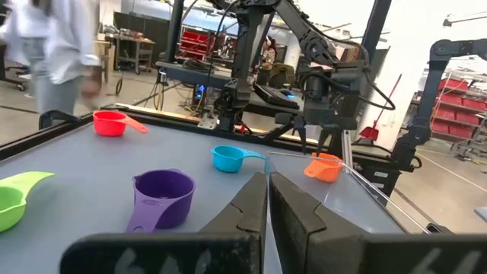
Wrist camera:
<question>Which would a tape measure from the camera show a bigger reading for, the handle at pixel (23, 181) or the blue cup?</question>
<answer>the blue cup</answer>
<question>Once the photo is flipped left to right, which side of the frame holds the handle, left or right?</question>
<answer>right</answer>
<question>Reading the scene right to left like a line of text, which comes first, the handle or the blue cup?</question>
<answer>the blue cup</answer>
<question>With respect to the blue cup, does a leftward slide of the gripper in the camera image move it away from it or toward it?</question>
<answer>toward it</answer>
